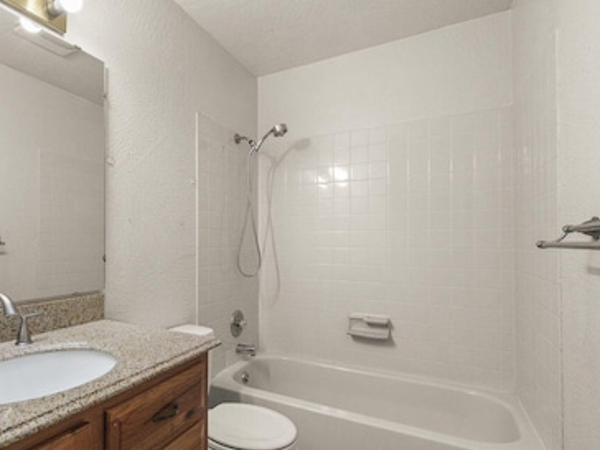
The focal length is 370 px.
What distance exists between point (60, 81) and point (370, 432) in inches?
73.4

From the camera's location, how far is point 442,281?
89.5 inches

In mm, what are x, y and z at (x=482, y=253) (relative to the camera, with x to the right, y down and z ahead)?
(887, 162, 2230)

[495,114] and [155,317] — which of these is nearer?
[155,317]

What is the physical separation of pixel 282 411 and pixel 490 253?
4.44 feet

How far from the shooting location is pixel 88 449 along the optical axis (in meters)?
0.63

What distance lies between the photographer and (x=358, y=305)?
238 cm

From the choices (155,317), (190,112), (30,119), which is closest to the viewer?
(30,119)

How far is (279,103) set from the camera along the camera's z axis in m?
2.62

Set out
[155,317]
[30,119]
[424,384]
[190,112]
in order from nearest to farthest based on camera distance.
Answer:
[30,119]
[155,317]
[190,112]
[424,384]

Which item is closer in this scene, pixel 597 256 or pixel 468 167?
pixel 597 256

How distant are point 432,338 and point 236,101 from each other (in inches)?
71.5

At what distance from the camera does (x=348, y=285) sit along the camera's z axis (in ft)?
7.90

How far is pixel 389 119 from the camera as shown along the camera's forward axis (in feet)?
7.86

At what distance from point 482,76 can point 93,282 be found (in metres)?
2.19

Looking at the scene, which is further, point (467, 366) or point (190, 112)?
point (467, 366)

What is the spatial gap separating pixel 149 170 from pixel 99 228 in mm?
381

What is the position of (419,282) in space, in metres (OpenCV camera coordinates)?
(0.62, 0.34, 2.31)

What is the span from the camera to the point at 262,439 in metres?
1.39

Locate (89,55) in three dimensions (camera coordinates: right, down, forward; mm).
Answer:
(-785, -629, 1245)

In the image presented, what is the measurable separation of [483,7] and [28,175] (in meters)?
2.27

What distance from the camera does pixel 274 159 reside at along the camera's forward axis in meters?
2.60

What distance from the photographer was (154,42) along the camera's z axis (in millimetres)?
1619
